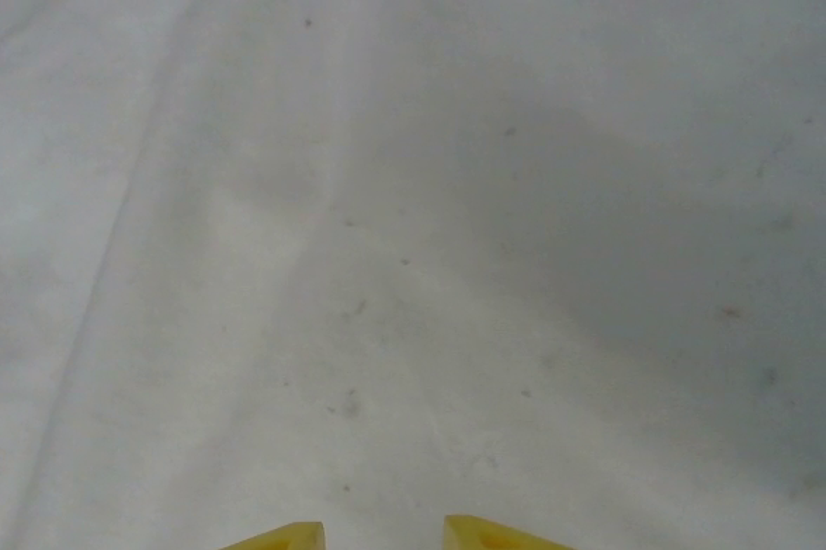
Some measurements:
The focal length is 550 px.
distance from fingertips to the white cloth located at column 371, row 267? Approximately 75 mm
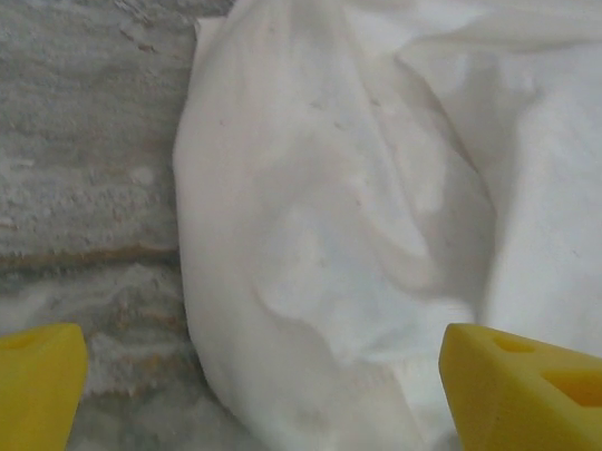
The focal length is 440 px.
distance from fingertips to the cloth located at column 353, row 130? Approximately 127 mm
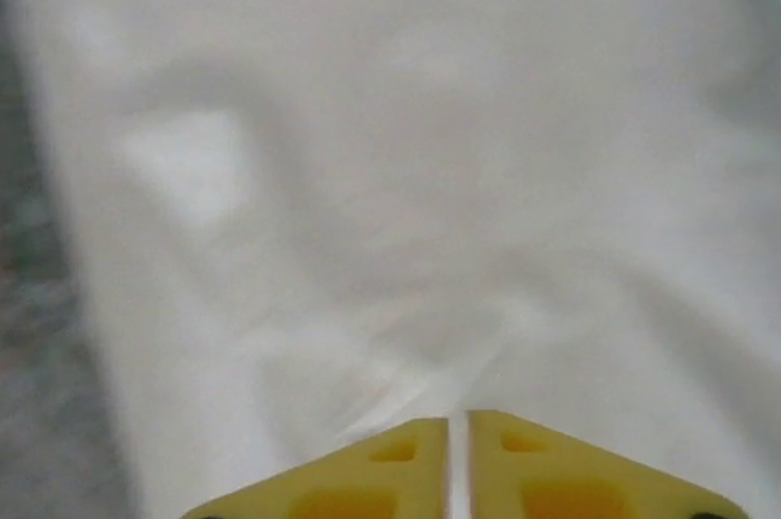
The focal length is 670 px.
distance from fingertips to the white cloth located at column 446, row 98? Approximately 98 mm
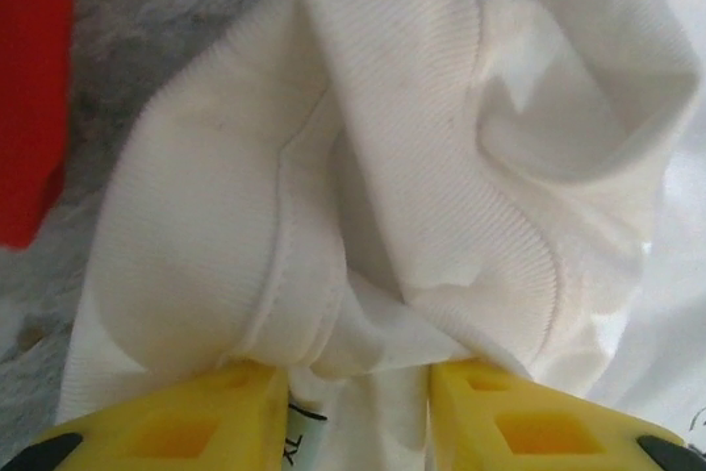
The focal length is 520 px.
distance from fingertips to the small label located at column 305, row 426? Approximately 12 mm
